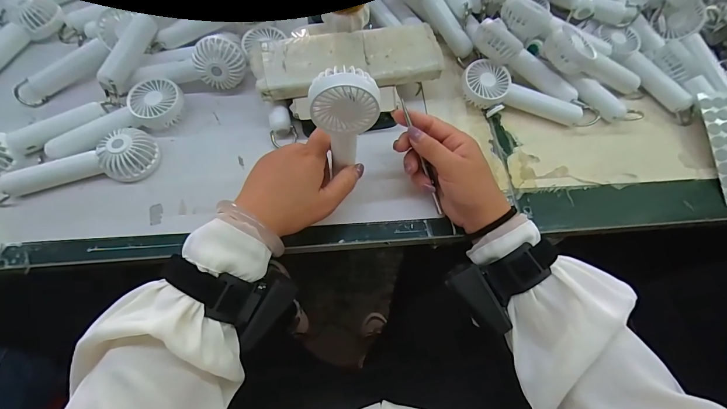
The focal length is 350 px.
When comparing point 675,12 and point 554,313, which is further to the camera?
point 675,12

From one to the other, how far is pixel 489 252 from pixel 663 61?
37.0 centimetres

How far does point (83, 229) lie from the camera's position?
36.0cm

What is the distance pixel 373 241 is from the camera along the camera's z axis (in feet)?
1.200

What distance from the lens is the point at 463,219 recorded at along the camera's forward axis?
34.7 centimetres

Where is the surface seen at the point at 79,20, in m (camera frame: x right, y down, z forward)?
(-0.366, -0.238, 0.448)

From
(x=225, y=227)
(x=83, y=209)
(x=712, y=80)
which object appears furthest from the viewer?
(x=712, y=80)

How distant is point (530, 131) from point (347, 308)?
765 mm

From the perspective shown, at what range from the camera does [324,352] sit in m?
0.643

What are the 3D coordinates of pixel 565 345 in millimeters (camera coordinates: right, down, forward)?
(168, 117, 289)

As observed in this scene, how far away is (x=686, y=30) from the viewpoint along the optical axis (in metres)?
0.464

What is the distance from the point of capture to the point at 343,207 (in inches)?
14.78

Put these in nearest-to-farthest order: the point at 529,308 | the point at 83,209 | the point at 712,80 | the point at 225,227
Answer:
the point at 225,227 → the point at 529,308 → the point at 83,209 → the point at 712,80

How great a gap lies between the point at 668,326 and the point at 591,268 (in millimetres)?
324

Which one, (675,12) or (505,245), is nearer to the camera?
(505,245)

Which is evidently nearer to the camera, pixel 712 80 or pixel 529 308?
pixel 529 308

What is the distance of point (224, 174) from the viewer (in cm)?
38.8

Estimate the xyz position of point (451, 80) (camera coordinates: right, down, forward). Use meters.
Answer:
(0.115, -0.162, 0.453)

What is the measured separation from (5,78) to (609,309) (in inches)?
27.81

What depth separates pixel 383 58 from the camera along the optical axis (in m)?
0.401

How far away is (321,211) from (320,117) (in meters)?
0.084

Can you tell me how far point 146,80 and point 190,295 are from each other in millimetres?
284

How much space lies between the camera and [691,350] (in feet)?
1.621
